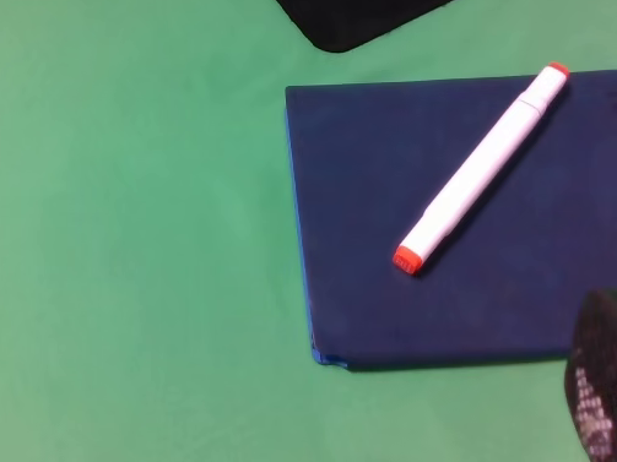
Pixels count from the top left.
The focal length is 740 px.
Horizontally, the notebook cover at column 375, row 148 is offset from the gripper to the right.
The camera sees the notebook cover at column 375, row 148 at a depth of 40.5 centimeters.
